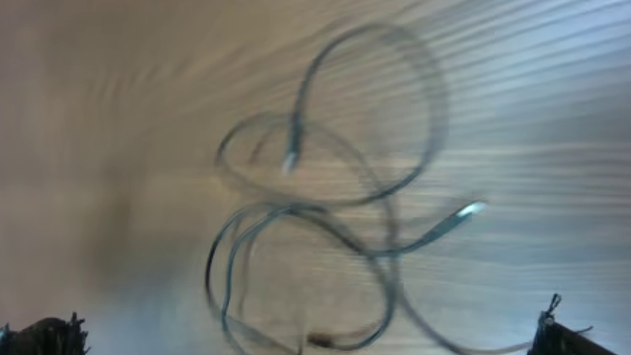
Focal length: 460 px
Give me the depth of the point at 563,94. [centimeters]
31.6 cm.
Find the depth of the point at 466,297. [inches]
14.9 in.
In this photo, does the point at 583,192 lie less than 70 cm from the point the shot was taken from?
Yes.
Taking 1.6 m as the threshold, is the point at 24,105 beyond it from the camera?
No.
